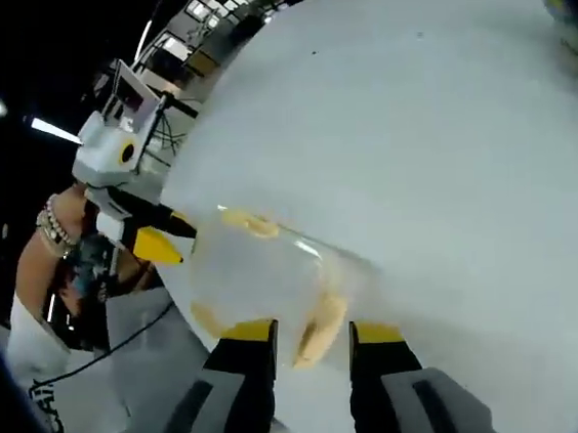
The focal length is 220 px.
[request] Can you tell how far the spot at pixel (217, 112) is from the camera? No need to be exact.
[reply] 0.55 m or so.
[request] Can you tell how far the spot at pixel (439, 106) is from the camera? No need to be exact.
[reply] 0.18 m or so.
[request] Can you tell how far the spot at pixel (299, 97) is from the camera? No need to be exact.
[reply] 0.33 m or so.
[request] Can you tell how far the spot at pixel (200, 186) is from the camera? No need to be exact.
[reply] 0.45 m or so.
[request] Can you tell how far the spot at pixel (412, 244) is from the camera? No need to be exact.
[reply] 0.17 m or so.
